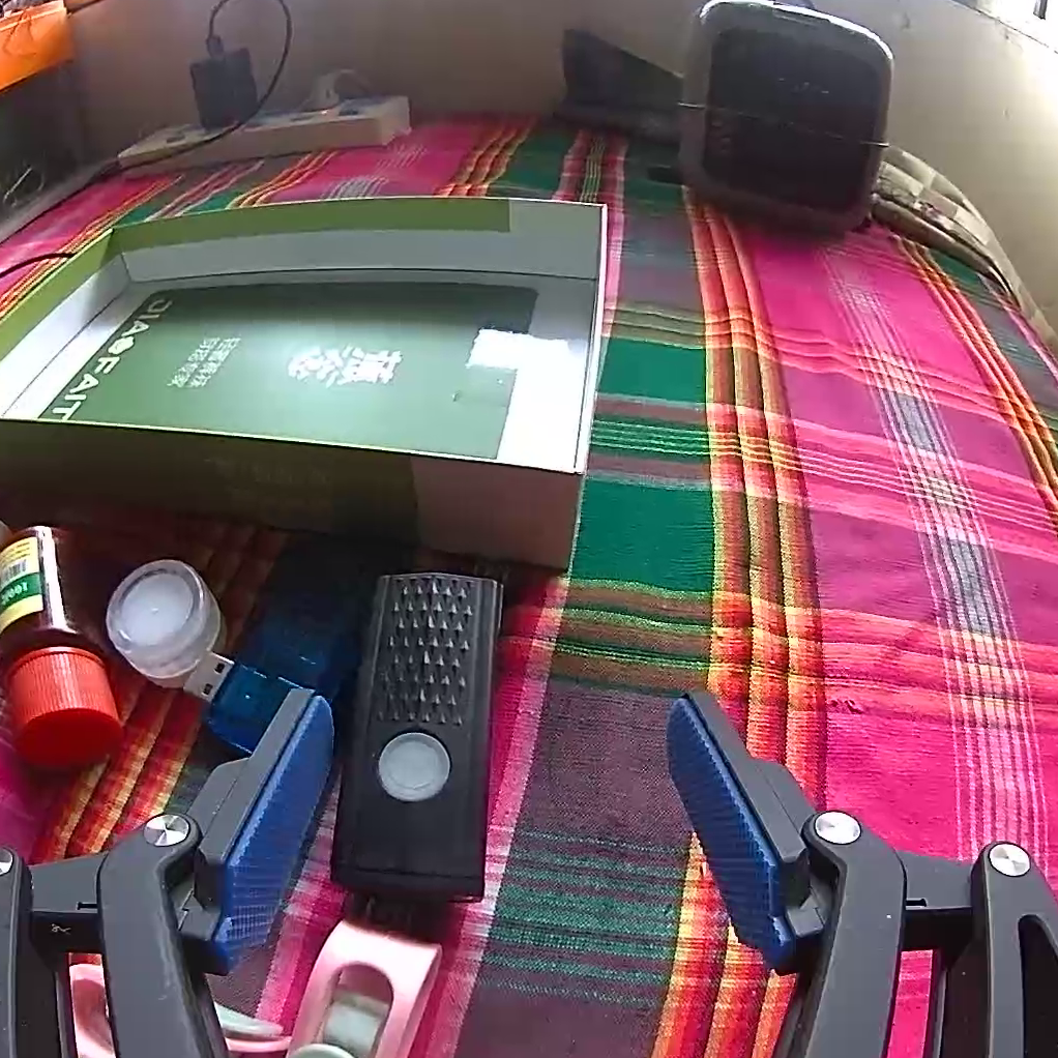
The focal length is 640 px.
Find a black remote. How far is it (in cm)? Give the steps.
Pixel: (414, 763)
Edges: (352, 732), (487, 740)
Span in pixels = sqrt((487 - 352)^2 + (740 - 732)^2) = 135 px
Physical span ≈ 2.5 cm
Depth = focal length * physical span / span in pixels = 640 * 2.5 / 135 = 11.9 cm
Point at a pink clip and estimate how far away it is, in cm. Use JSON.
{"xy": [369, 988], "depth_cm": 8.6}
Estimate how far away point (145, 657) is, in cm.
12.8
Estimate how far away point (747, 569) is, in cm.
15.8
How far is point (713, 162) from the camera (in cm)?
29.5
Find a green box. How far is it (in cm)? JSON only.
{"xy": [380, 366], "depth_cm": 21.3}
